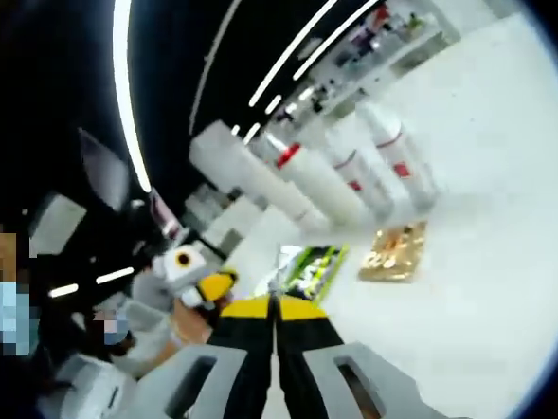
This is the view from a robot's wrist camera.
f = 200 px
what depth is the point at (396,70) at approximately 1.47 m
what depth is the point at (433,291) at approximately 0.10 m
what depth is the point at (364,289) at approximately 0.16 m
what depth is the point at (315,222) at approximately 0.34 m
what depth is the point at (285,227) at approximately 0.46 m
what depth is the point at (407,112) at approximately 0.34 m
